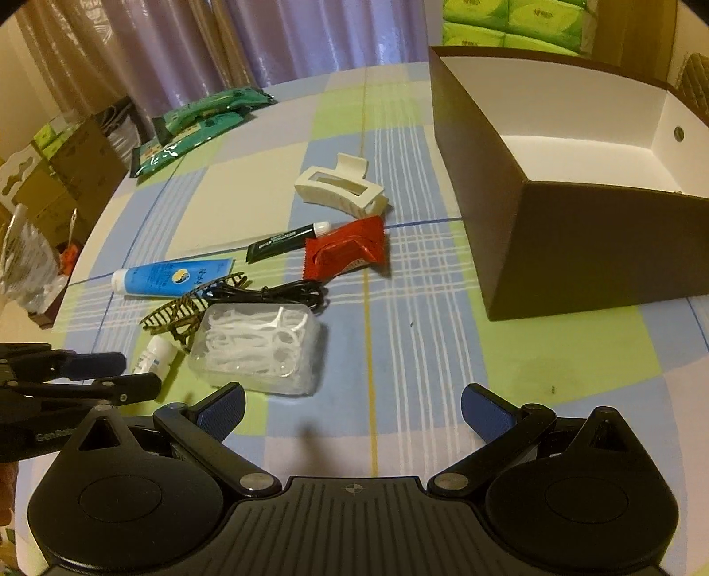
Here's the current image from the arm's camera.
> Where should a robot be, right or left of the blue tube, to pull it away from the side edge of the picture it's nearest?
right
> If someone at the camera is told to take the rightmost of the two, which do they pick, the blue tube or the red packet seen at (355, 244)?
the red packet
